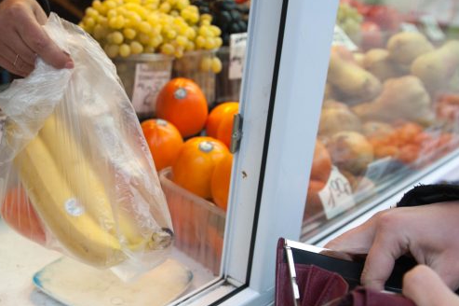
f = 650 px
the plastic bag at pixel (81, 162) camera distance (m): 0.702
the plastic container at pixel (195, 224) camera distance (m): 0.912
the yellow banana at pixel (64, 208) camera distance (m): 0.699
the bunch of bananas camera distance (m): 0.705
